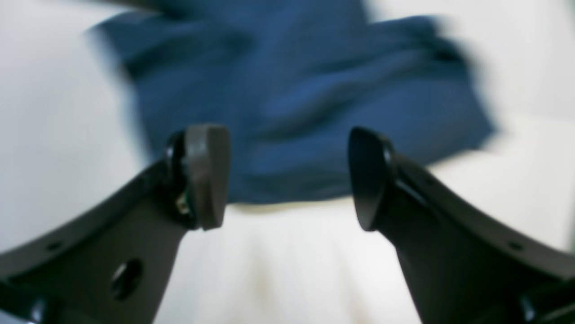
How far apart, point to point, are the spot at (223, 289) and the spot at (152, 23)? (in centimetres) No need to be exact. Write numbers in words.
Twenty-three centimetres.

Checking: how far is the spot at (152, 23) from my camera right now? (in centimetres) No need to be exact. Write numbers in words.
Twenty centimetres.

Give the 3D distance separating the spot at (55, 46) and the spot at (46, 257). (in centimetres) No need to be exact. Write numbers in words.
Twenty-two centimetres.

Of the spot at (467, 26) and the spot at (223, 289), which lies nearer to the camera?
The spot at (223, 289).

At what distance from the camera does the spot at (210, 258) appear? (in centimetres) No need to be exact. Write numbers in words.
Twenty centimetres.

